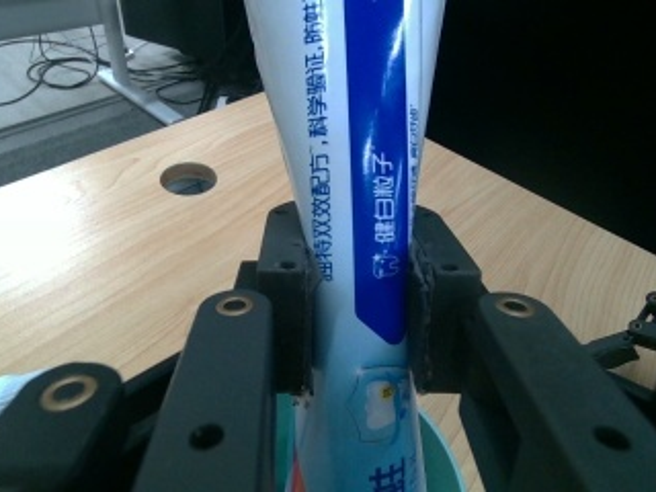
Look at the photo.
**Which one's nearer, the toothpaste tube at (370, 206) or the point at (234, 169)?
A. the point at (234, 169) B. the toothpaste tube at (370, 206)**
B

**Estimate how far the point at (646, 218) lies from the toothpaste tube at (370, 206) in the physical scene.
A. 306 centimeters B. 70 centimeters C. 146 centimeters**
B

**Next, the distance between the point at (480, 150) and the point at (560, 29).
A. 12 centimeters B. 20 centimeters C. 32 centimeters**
B

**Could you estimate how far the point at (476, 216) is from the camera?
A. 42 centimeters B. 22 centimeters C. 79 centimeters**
A

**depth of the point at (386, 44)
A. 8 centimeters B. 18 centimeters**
A

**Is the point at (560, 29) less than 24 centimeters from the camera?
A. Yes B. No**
B

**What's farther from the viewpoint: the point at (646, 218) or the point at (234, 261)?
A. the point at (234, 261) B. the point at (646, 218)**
B

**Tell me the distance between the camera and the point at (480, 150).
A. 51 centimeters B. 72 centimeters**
B

